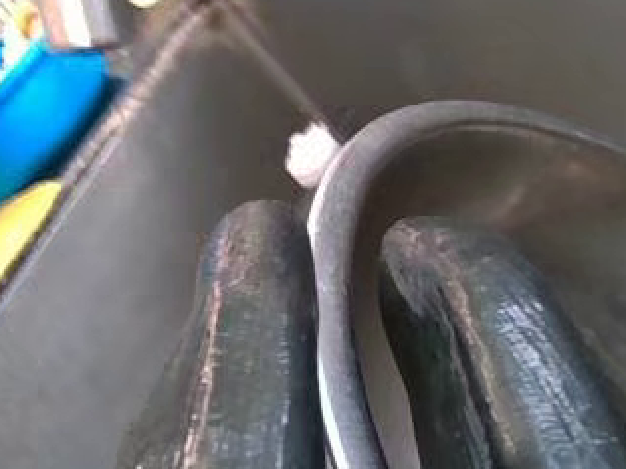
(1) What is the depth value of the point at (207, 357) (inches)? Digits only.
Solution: 2.7
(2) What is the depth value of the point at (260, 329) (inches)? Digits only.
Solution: 2.8
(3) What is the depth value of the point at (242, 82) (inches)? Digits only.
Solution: 18.5
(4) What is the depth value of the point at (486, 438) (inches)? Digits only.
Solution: 2.5
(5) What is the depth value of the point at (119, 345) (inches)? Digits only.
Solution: 16.0
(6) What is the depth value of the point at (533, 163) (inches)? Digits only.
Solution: 6.4
